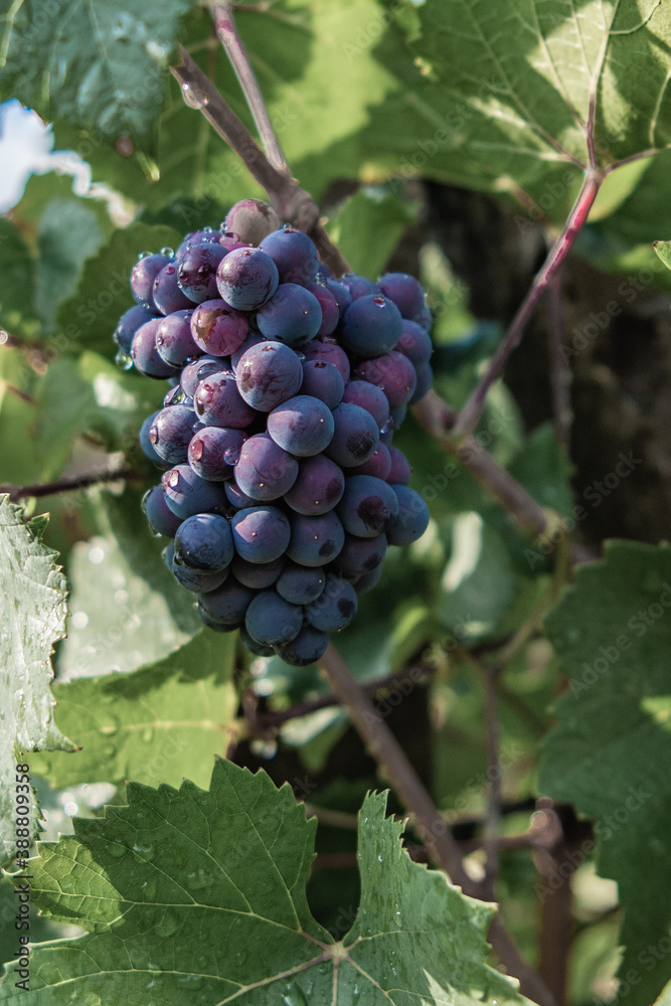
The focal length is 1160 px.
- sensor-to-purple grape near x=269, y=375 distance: 11 inches
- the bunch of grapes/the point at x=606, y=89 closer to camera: the bunch of grapes
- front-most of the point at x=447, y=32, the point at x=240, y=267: the point at x=240, y=267
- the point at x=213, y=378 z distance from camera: 11 inches
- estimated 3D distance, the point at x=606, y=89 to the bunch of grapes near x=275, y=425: 6 inches
